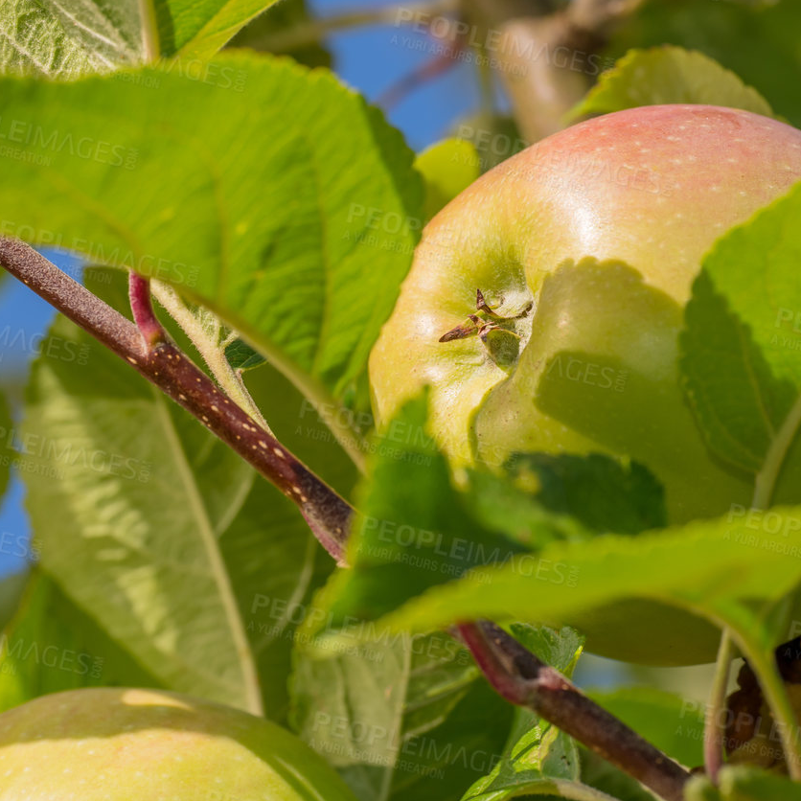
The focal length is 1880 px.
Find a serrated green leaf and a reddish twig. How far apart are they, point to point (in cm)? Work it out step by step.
Serrated green leaf: at (154, 187), depth ≈ 21.0 cm
Reddish twig: at (570, 709), depth ≈ 22.6 cm
Gap in the image plane ≈ 7.7 cm
Depth gap = 22.6 - 21.0 = 1.6 cm
Straight-line distance = √(gap in the image plane² + depth gap²) = √(7.7² + 1.6²) = 7.9 cm
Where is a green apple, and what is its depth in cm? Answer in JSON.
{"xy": [620, 344], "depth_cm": 24.0}
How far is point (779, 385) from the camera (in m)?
0.226
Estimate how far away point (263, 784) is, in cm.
27.2
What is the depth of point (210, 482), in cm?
32.5
